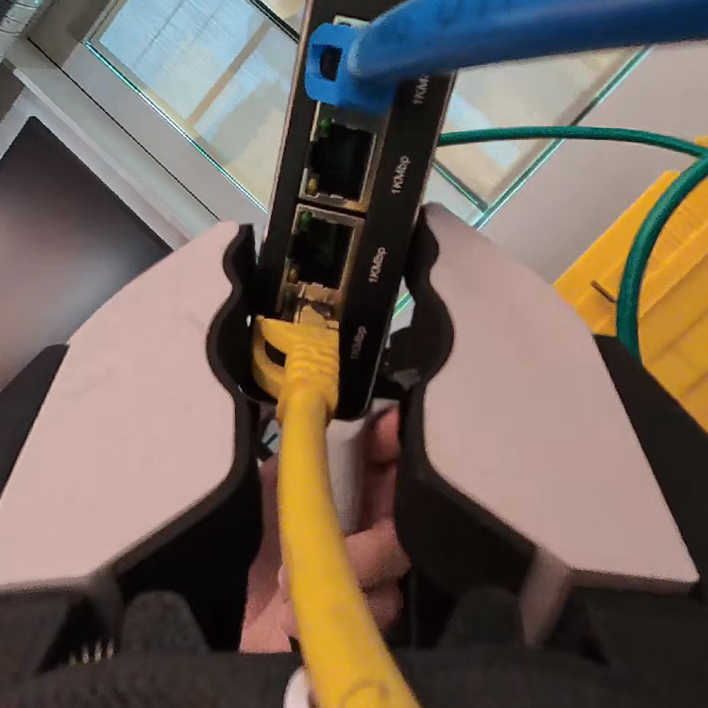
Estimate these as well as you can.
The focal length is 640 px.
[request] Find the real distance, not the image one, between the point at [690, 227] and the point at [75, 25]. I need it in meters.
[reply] 3.267
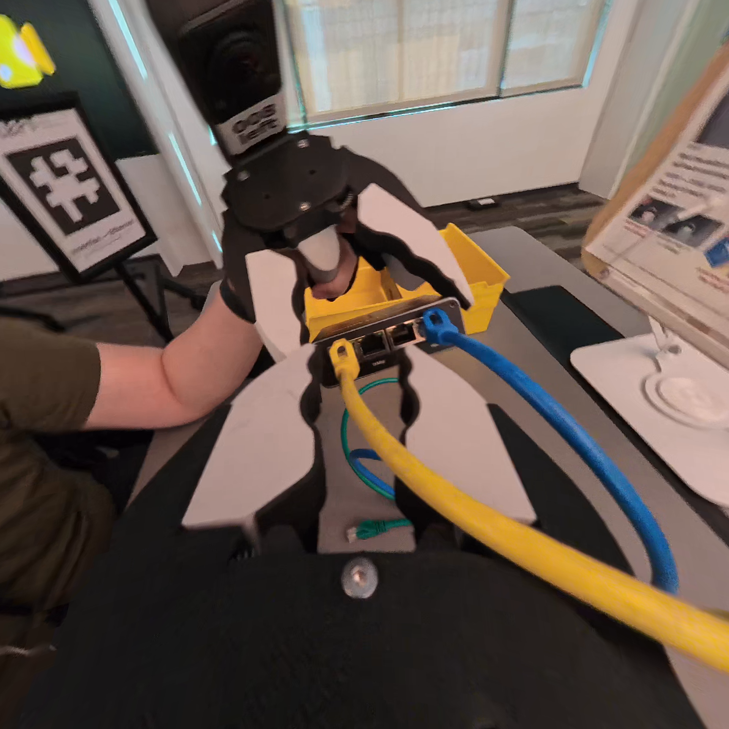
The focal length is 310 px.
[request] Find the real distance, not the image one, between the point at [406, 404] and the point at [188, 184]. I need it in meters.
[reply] 2.679
